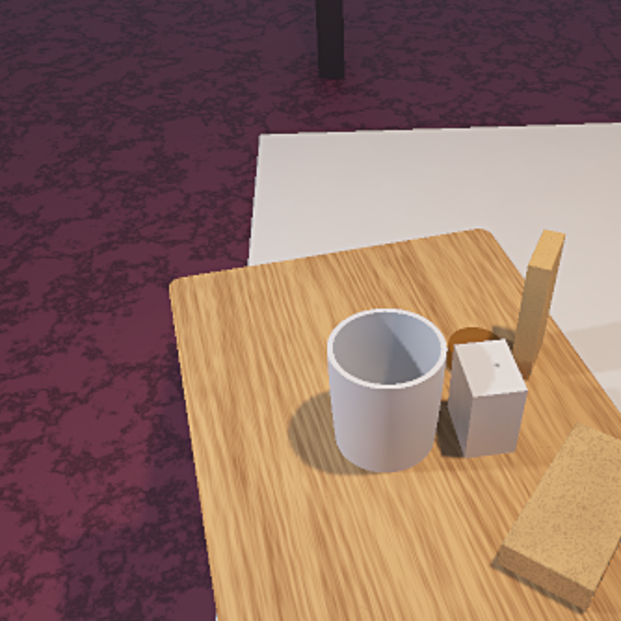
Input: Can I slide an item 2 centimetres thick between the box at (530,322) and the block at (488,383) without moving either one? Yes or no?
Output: yes
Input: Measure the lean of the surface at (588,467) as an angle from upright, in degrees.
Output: around 90°
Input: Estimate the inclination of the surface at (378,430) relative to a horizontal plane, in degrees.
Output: around 88°
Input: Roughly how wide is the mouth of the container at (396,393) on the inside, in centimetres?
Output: around 8 centimetres
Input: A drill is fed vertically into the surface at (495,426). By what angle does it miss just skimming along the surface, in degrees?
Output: around 0°
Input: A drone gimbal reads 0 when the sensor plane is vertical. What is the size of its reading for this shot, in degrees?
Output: around 39°
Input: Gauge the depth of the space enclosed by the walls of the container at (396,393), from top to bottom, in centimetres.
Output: around 10 centimetres
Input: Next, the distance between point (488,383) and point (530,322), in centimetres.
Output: around 9 centimetres
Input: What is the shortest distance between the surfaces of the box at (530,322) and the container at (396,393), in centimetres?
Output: around 9 centimetres
